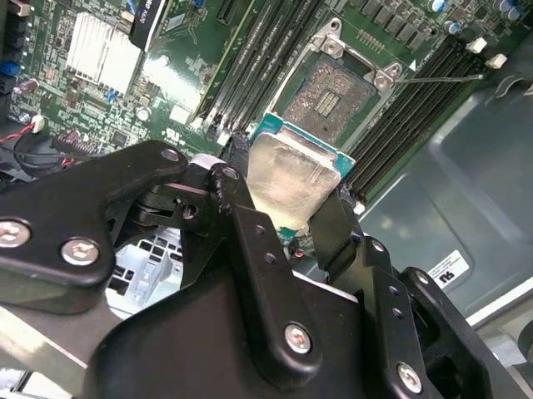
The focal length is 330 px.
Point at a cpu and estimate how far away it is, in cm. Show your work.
Position in the image: (293, 174)
Endpoints: (249, 155), (324, 200)
Apparent size = √((324 - 249)² + (200 - 155)²) = 87 px
True size ≈ 4.0 cm
Depth = focal length · true size / apparent size = 330 · 4.0 / 87 = 15.2 cm
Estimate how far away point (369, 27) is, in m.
0.226
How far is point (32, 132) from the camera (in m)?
0.270
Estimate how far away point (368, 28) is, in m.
0.226
